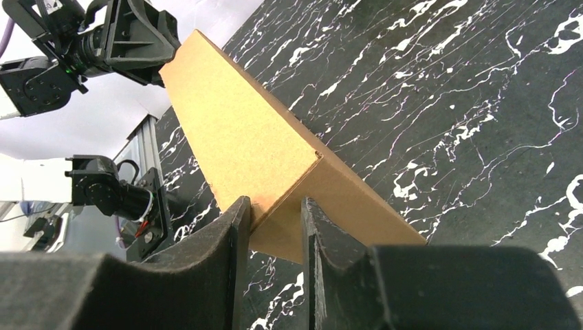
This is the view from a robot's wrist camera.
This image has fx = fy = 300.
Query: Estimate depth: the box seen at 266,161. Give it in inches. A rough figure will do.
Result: About 6 in from the camera.
